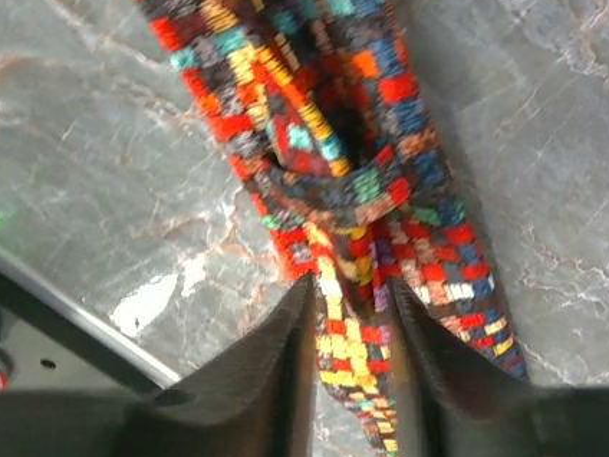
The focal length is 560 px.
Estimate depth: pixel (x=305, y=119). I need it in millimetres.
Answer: 130 millimetres
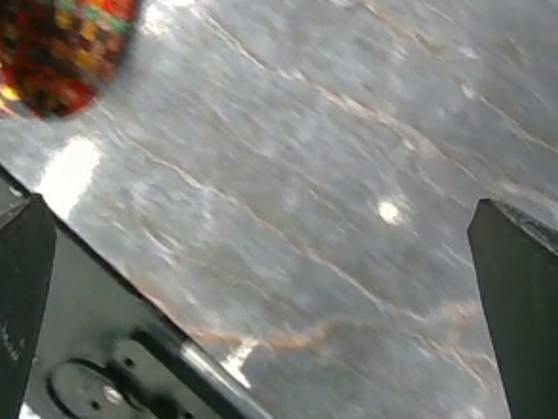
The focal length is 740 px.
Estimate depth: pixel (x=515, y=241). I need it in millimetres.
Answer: 127 millimetres
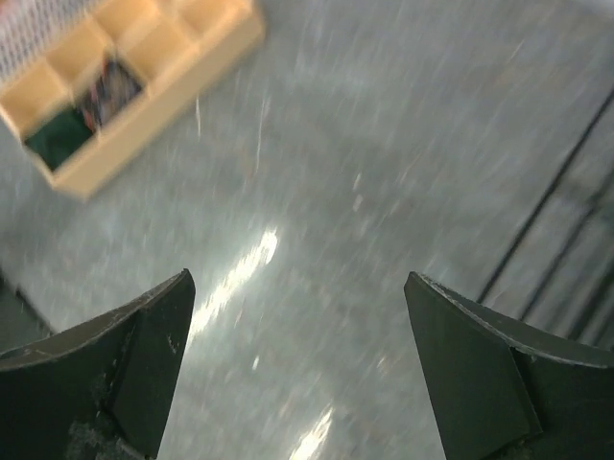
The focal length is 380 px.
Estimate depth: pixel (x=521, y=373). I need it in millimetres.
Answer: 72 millimetres
